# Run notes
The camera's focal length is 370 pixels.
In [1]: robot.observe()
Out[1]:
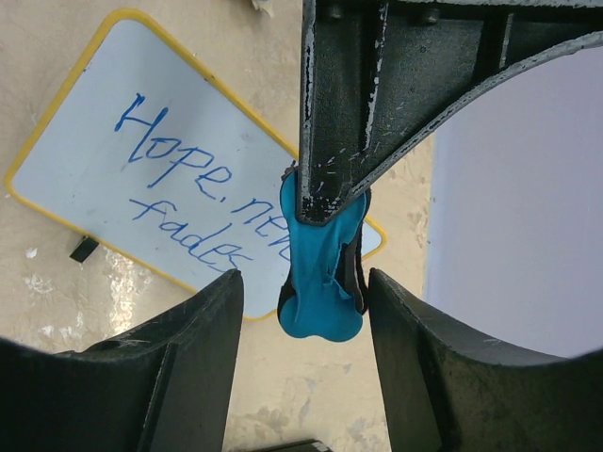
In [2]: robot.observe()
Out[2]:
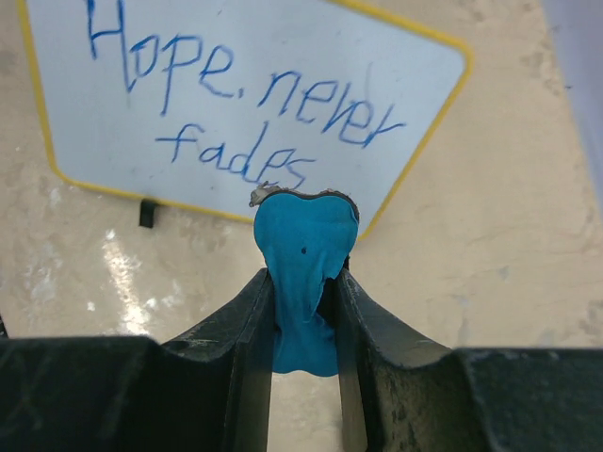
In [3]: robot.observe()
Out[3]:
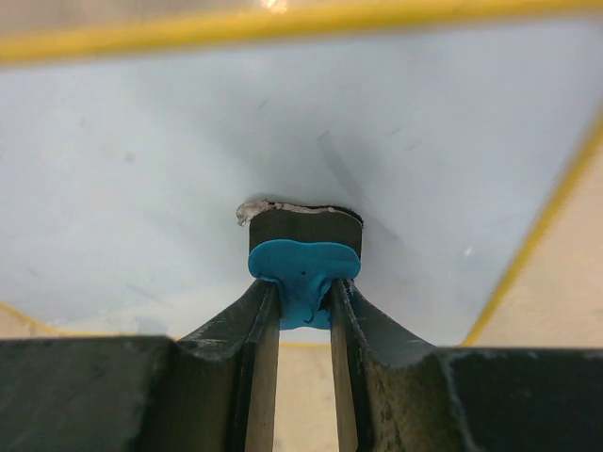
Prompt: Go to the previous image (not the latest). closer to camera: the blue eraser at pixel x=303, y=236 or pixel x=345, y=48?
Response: The blue eraser at pixel x=303, y=236 is in front.

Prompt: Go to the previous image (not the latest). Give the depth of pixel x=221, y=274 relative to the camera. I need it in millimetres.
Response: I'd say 379 mm.

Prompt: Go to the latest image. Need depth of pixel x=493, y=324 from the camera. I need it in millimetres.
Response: I'd estimate 251 mm.

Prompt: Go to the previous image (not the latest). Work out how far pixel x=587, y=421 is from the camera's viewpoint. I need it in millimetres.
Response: I'd say 30 mm.

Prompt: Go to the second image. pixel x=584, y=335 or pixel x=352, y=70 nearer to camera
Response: Pixel x=352, y=70 is closer.

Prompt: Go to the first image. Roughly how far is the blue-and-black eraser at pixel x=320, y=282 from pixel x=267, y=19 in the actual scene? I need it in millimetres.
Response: Roughly 445 mm.

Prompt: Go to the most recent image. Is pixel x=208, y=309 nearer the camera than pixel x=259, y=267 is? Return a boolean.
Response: False

